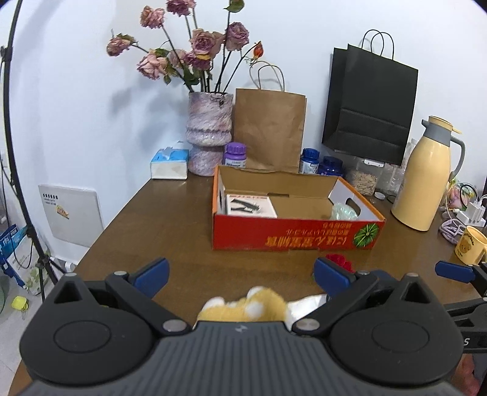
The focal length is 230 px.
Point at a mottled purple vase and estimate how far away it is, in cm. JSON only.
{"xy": [208, 127], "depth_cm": 57.4}
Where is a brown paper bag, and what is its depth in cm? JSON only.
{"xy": [269, 118], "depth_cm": 61.2}
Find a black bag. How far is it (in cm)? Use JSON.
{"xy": [373, 90], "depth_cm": 51.7}
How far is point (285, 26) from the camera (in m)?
0.533
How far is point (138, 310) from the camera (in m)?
0.064
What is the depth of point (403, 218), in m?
0.521
